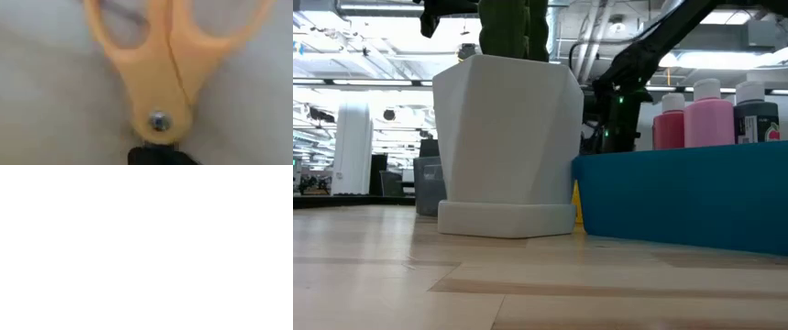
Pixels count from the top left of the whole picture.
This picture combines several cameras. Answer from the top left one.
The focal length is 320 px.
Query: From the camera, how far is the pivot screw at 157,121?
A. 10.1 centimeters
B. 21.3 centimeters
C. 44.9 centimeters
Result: A
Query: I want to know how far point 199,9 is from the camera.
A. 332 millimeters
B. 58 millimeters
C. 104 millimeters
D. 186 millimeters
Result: C
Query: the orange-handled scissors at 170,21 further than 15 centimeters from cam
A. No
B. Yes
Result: A
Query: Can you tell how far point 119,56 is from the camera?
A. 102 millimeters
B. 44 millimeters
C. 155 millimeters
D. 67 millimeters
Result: A
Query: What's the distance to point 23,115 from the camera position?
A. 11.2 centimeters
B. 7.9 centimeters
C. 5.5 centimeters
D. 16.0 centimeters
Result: A
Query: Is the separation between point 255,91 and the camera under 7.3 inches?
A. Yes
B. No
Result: A
